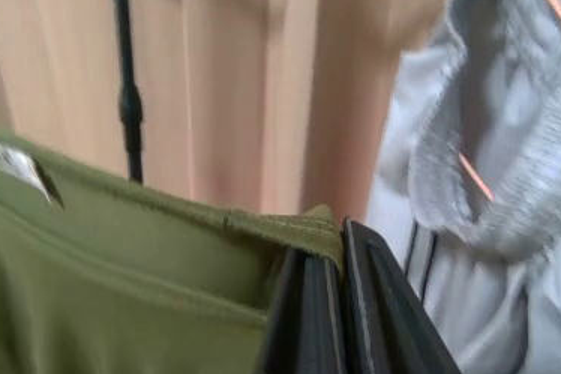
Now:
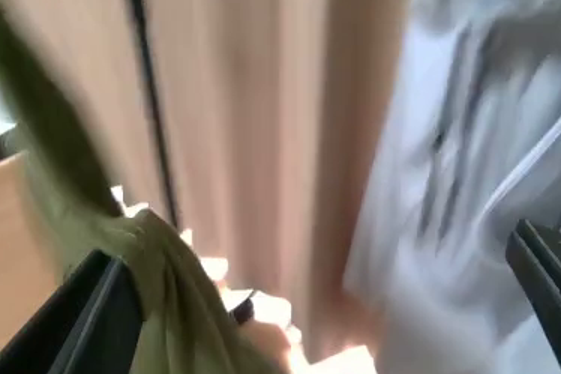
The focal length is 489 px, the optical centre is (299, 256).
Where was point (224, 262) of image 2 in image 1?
hidden
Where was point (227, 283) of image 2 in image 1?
out of view
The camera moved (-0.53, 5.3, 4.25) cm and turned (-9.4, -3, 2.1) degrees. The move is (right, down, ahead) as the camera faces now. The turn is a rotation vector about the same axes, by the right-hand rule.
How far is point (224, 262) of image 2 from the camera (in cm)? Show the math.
In image 1: hidden, so can't triangulate
Depth ~ 124.6 cm
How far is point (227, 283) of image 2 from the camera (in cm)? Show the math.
In image 1: out of view, so can't triangulate
Depth ~ 125.0 cm
